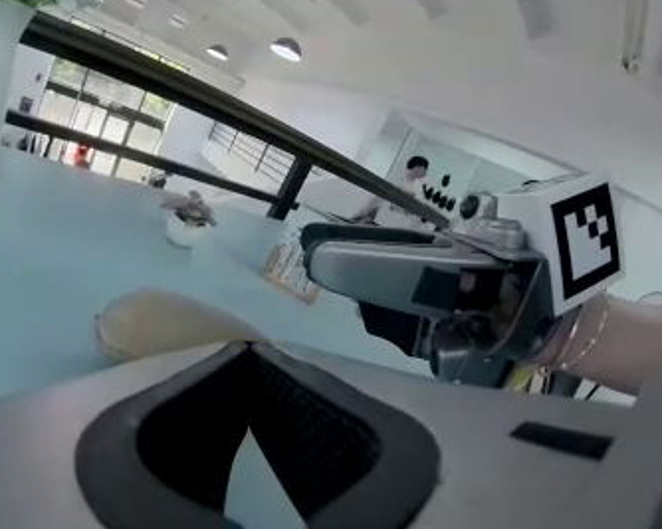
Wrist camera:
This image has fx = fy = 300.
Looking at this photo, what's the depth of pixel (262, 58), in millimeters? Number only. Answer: 5377
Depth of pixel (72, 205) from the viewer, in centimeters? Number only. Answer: 31.4
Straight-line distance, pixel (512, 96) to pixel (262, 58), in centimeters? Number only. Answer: 492.9
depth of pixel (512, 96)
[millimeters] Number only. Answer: 3368
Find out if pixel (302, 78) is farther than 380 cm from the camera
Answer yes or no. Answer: Yes
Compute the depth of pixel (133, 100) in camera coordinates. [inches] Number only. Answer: 183.7
